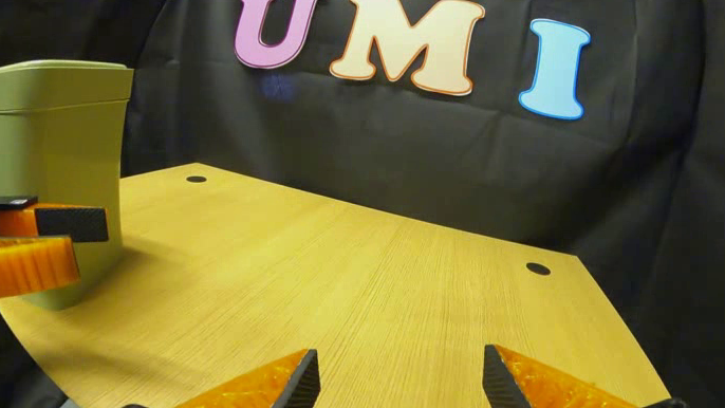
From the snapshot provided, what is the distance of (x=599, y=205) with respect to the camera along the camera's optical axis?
735 millimetres

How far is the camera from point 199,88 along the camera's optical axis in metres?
0.994

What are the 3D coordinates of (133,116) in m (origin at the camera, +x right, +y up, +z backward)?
(-0.839, 0.376, -1.032)

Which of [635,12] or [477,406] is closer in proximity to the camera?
[477,406]

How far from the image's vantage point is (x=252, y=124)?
0.962 meters

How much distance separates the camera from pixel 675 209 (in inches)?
25.58

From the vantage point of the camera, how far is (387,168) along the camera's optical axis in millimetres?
874

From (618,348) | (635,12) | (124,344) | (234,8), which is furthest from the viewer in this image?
(234,8)

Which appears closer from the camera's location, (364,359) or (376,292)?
(364,359)

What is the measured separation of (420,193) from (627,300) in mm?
712

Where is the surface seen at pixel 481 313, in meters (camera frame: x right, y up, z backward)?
(0.166, -0.173, -0.447)

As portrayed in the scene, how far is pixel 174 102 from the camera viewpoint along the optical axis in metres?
1.033

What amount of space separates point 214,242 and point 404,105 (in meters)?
0.571

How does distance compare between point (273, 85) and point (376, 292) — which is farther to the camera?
point (273, 85)

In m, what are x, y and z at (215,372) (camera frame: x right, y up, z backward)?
(-0.140, -0.170, -0.262)

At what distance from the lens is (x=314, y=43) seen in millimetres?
861

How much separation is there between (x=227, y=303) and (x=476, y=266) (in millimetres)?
441

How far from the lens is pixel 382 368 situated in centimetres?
31.2

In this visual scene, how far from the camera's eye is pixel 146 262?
1.385ft

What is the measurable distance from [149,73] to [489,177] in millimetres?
1210

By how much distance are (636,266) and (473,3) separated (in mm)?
913

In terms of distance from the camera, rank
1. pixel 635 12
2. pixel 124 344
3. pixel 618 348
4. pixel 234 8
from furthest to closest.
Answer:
pixel 234 8
pixel 635 12
pixel 618 348
pixel 124 344

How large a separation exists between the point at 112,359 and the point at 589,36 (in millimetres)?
1115
